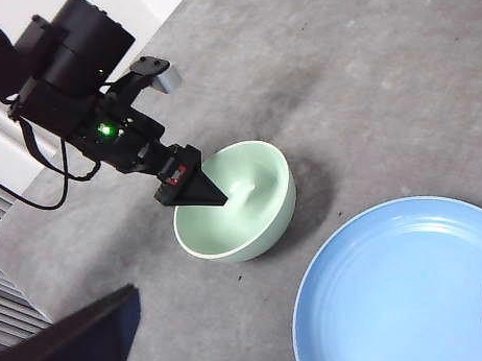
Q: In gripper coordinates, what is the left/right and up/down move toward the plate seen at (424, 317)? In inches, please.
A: 3.5 in right, 6.3 in down
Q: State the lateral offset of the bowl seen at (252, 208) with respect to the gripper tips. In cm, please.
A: 6.4 cm left
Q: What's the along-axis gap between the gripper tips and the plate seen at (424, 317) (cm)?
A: about 20.4 cm
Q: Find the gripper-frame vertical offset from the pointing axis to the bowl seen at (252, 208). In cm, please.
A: 13.6 cm down
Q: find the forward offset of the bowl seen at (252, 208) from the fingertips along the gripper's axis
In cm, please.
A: about 36.4 cm
